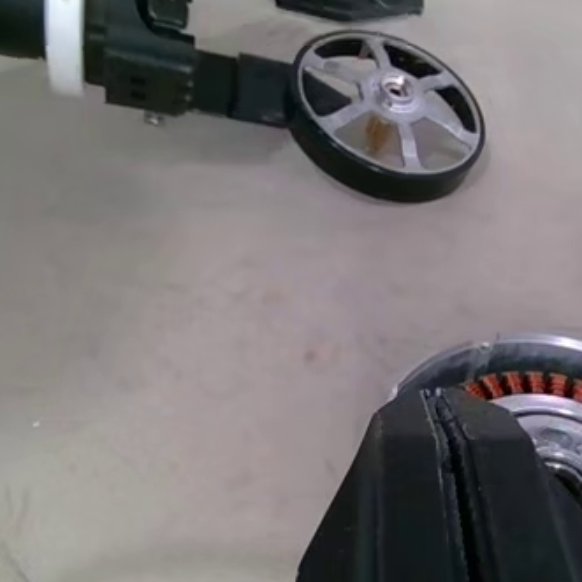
If the robot grabbed at the view's centre and missed the spoked rotor, on which side of the spoked rotor did that attempt land, right or left?
=> left
Which vertical line of a 3x3 composition grid lies farther from the spoked rotor: left or right?
=> left
